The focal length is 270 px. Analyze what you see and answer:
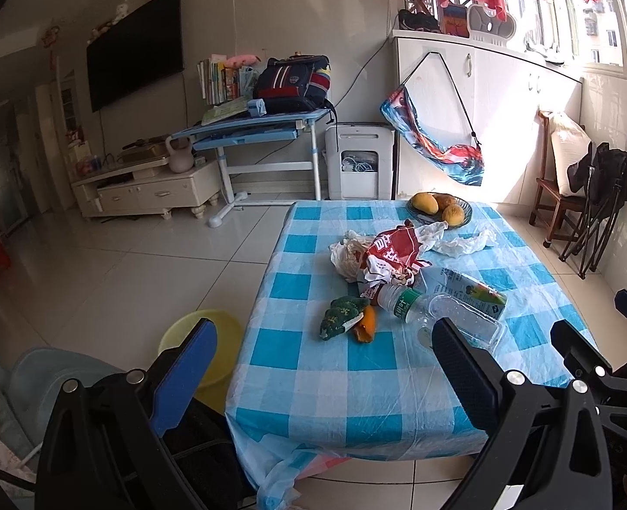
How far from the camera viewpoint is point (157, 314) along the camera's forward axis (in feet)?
3.11

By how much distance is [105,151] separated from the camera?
1871 mm

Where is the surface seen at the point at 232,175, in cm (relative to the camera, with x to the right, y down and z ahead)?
(-56.3, -53.9, 173.0)

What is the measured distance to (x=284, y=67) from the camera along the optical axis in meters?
1.01

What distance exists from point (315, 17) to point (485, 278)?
1596mm

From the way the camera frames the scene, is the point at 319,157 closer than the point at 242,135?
No

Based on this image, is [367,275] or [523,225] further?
[523,225]

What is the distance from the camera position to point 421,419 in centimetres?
21.1

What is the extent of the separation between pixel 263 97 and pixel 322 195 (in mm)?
700

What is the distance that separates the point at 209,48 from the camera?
4.127 feet

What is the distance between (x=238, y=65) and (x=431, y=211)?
143.3 centimetres

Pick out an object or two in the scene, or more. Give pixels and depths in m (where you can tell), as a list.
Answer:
- clear plastic bottle (450, 311)
- red snack bag (393, 251): 0.367 m
- green wrapper (339, 315): 0.305 m
- white plastic bag (346, 254): 0.405 m
- yellow basin (226, 347): 0.626 m
- blue-checked table (346, 402): 0.240 m

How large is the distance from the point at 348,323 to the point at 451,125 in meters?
1.27

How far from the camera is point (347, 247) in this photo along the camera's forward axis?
16.17 inches

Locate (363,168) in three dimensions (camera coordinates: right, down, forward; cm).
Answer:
(27.0, -46.9, 138.1)

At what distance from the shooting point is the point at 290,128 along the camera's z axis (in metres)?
1.12

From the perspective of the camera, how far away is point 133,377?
6.7 cm

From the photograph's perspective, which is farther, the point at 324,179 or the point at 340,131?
the point at 324,179
